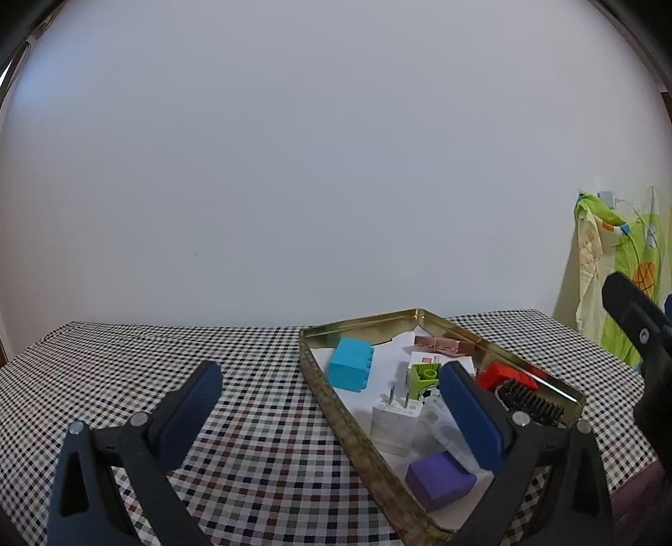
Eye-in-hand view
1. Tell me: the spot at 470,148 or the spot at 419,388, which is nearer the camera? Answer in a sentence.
Of the spot at 470,148 and the spot at 419,388, the lower depth value goes to the spot at 419,388.
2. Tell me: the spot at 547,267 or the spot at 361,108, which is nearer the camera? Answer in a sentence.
Of the spot at 547,267 and the spot at 361,108, the lower depth value goes to the spot at 361,108.
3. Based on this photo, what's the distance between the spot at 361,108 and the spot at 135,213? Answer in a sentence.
The direct distance between the spot at 361,108 and the spot at 135,213 works out to 17 inches.
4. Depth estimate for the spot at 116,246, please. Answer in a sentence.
Along the camera's viewing axis, the spot at 116,246 is 15 inches out.
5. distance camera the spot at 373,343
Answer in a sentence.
The spot at 373,343 is at a depth of 14 inches.
